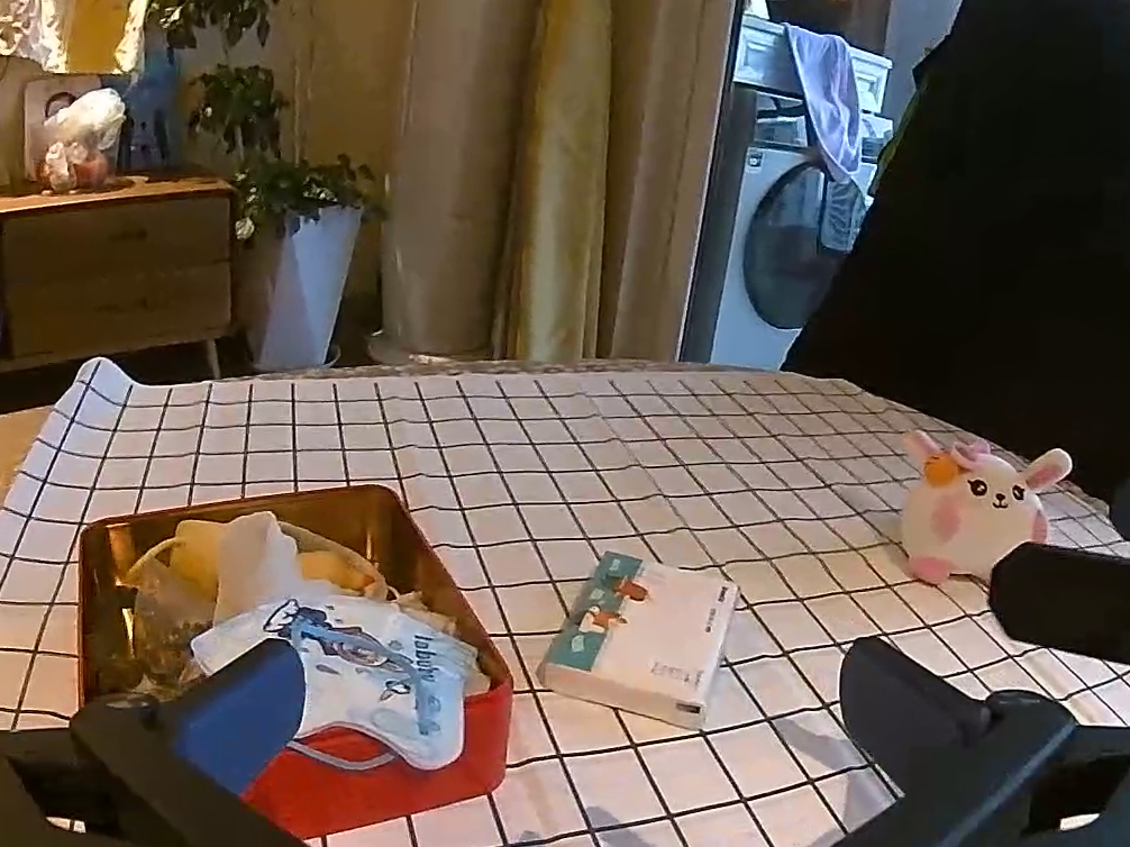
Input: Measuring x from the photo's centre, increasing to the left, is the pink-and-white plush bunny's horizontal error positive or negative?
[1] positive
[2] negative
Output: 2
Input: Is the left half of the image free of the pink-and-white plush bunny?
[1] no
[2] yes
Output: 2
